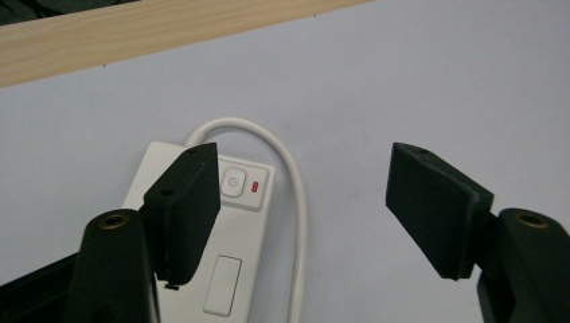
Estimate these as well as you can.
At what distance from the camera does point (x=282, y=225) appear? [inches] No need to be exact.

About 8 in.

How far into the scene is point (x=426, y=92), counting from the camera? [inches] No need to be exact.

The depth is 10 in.

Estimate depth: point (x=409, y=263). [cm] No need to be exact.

Somewhere near 19 cm.

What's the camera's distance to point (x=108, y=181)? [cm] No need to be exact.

Roughly 20 cm from the viewpoint.

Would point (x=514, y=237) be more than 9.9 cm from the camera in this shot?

no

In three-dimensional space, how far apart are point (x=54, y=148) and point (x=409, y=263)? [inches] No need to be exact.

It comes to 10 in.

